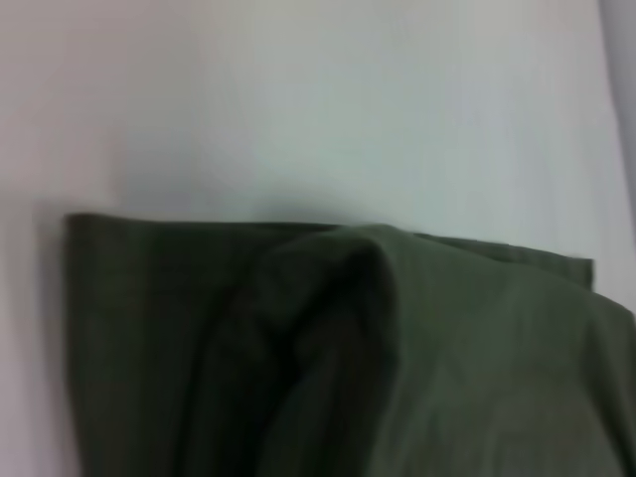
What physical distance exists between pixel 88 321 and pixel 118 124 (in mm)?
58

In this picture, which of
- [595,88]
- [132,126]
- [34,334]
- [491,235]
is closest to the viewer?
[34,334]

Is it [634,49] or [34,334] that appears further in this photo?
[634,49]

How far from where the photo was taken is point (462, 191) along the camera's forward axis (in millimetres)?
367

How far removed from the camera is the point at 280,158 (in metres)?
0.234

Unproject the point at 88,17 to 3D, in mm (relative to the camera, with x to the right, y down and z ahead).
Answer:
(-63, -64, 175)

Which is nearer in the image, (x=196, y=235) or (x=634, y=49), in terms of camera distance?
(x=196, y=235)

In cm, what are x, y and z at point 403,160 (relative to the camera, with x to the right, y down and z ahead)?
(4.8, -4.2, 31.2)

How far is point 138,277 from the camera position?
6.88 inches

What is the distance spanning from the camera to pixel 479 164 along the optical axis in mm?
394

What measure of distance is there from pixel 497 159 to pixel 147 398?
1.051 feet

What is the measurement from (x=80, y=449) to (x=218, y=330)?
56mm

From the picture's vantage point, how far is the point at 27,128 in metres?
0.155

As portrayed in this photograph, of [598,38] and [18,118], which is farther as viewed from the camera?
[598,38]

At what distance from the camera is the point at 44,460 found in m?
0.146

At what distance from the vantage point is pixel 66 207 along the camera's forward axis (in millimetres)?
160

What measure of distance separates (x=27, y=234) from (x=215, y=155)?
0.072 m

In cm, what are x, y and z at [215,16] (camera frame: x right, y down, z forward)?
(-3.4, -8.0, 21.6)

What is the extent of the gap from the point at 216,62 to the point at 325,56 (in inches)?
2.77

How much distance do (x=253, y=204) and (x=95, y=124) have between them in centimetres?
6.4

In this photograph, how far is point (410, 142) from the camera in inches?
12.67

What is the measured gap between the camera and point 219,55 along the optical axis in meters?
0.215

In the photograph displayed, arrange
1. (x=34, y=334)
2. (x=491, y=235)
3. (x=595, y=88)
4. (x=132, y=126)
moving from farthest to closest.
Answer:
(x=595, y=88), (x=491, y=235), (x=132, y=126), (x=34, y=334)
